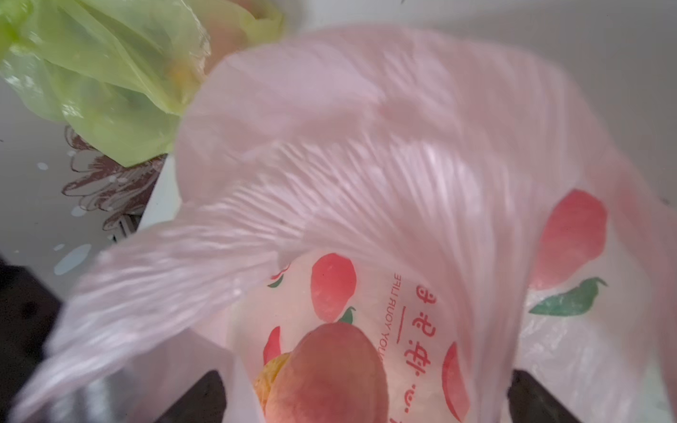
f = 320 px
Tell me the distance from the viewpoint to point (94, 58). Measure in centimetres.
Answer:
32.7 cm
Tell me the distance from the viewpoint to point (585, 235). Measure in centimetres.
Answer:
16.1 cm
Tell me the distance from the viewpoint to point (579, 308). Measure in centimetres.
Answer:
16.0 cm
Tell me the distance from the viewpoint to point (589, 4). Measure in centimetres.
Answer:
18.1 cm
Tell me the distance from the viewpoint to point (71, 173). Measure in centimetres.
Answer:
52.4 cm
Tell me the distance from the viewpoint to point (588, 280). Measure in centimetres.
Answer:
15.9 cm
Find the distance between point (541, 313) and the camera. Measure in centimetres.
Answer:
16.8 cm
